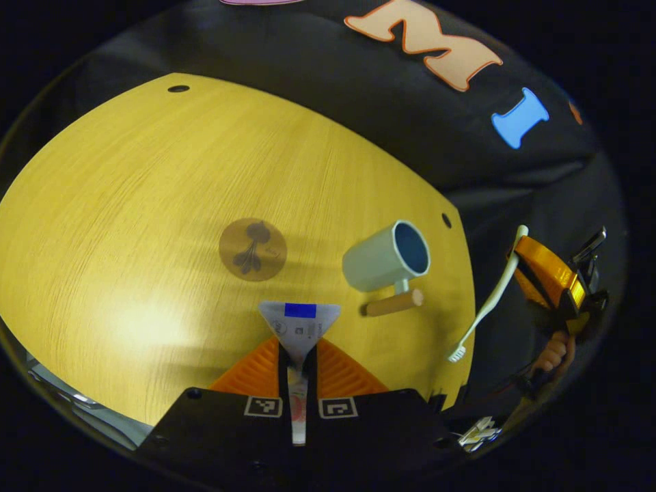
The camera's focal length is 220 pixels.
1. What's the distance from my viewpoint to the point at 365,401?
Close to 6.3 cm.
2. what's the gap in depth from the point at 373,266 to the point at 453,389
Something like 10.2 cm.
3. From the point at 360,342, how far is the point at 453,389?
Roughly 38.5 cm.
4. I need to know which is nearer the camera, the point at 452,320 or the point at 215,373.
The point at 215,373 is closest.
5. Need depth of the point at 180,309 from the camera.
18.0 cm or so.
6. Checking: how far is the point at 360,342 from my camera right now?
About 28.6 cm from the camera.
